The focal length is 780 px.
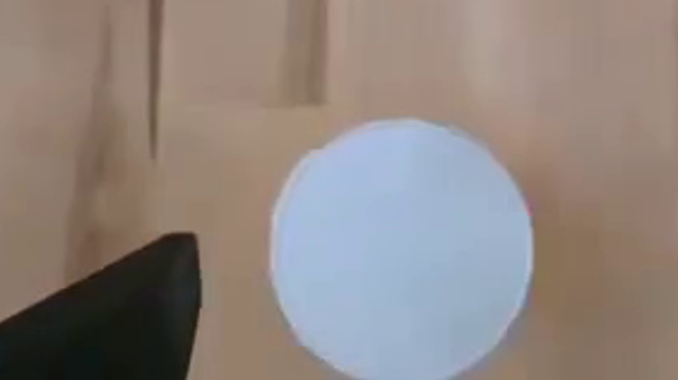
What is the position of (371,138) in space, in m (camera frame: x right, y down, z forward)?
(0.006, -0.009, 0.132)

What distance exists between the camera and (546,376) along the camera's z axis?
0.20 metres

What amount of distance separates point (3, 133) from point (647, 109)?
0.550 feet

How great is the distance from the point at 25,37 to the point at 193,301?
0.436 ft

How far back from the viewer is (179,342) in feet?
0.33

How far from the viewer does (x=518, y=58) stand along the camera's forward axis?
7.63 inches

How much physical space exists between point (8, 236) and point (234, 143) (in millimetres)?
66

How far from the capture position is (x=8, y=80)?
21.0 cm

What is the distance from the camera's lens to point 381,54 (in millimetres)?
198

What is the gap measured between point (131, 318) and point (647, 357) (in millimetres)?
150

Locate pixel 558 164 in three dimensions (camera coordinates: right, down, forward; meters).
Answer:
(0.056, -0.006, 0.194)

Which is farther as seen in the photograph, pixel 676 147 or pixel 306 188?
pixel 676 147

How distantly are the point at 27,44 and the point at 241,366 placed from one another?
0.335ft

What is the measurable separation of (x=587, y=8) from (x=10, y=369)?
164 millimetres

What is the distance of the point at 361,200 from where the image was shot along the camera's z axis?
13.2cm

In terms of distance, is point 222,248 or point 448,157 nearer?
point 448,157

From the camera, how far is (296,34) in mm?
200

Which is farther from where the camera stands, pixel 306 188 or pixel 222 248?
pixel 222 248

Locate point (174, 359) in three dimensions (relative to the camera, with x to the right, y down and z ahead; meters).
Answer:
(-0.020, 0.021, 0.098)

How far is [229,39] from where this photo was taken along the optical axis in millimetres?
202

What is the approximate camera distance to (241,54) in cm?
20.2
